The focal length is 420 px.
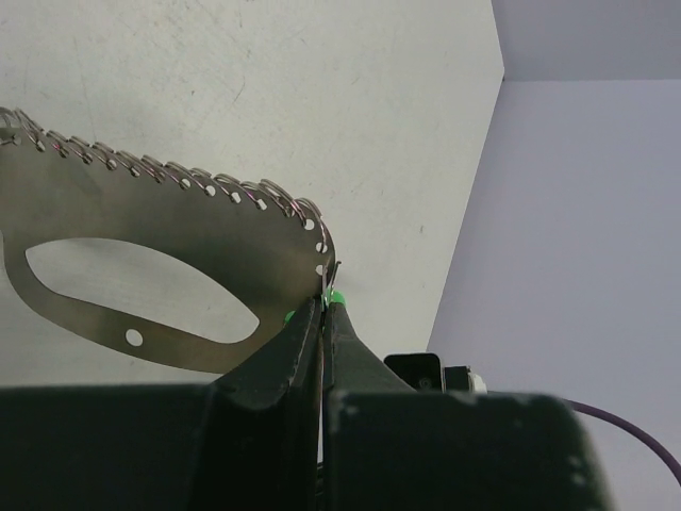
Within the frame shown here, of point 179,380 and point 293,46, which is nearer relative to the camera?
point 179,380

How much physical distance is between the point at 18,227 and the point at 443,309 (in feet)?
2.304

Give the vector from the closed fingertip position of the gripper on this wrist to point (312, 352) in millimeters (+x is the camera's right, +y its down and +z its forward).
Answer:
(-1, 5, -51)

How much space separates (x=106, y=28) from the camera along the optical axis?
198 mm

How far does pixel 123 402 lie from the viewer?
0.033 metres

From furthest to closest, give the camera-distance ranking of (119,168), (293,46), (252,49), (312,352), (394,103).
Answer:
(394,103), (293,46), (252,49), (119,168), (312,352)

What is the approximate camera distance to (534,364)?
69.1 centimetres

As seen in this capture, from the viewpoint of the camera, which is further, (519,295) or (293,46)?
(519,295)

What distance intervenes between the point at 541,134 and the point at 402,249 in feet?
1.424

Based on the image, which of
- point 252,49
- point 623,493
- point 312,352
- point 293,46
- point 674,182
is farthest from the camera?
point 674,182

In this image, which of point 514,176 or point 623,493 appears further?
point 514,176

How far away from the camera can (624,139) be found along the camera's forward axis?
0.711 m

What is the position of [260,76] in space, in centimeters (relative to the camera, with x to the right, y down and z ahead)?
(-5.3, -12.6, 28.4)

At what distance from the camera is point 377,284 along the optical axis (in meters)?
0.508

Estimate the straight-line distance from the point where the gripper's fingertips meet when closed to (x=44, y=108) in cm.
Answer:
15.5

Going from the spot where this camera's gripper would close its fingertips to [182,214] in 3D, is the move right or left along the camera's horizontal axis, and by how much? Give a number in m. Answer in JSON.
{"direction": "left", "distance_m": 0.049}

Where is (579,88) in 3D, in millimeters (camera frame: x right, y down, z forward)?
(448, -318, 769)

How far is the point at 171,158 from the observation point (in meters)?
0.241

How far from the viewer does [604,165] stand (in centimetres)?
71.5

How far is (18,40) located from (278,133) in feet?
0.541

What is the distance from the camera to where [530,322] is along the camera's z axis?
2.321 feet

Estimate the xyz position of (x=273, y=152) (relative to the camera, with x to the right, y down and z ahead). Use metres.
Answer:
(-0.048, -0.080, 0.312)

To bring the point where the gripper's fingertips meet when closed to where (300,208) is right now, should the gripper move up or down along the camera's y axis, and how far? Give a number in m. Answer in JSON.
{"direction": "up", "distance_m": 0.035}

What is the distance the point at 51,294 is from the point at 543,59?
83.4 cm

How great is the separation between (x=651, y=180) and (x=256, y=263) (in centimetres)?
76.5

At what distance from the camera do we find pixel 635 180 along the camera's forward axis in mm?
687

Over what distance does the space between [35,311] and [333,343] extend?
0.567 ft
